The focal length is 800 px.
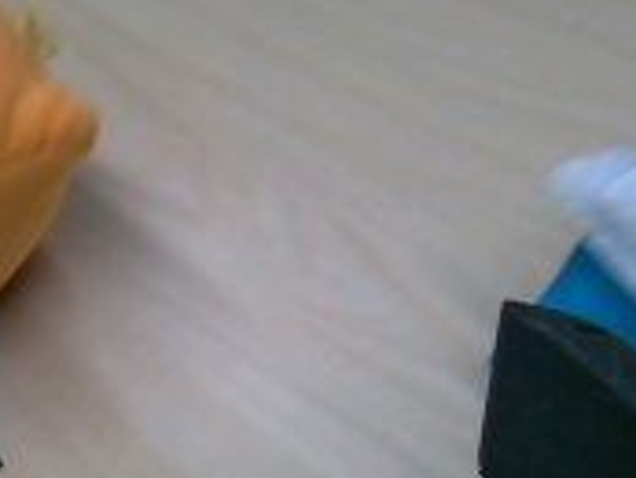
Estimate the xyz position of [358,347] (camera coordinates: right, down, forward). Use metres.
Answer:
(0.010, 0.029, 0.215)

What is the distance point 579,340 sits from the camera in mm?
91

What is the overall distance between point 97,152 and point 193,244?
5.9 cm

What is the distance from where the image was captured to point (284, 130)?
0.284 m

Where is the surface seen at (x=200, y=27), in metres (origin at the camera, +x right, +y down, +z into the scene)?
(-0.050, -0.088, 0.336)

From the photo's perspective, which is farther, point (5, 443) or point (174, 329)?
point (174, 329)

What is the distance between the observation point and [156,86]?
0.303 metres

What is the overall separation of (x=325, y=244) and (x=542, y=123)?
9.6 cm

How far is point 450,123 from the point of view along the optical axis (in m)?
0.290

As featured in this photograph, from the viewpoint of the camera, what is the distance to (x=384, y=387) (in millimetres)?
206

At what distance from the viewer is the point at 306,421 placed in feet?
0.647

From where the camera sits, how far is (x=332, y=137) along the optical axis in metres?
0.283

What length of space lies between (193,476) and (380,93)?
0.555 feet

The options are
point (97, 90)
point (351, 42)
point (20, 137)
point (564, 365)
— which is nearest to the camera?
point (564, 365)

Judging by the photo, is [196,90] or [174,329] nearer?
[174,329]

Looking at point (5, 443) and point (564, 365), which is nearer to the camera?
point (564, 365)

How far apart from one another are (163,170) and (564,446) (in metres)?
0.199

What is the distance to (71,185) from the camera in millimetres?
259

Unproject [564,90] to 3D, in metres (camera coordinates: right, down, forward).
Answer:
(0.084, -0.052, 0.307)

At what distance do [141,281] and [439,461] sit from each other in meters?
0.096

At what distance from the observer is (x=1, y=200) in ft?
0.588

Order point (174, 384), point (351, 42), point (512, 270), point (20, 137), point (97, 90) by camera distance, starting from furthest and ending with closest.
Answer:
point (351, 42), point (97, 90), point (512, 270), point (174, 384), point (20, 137)
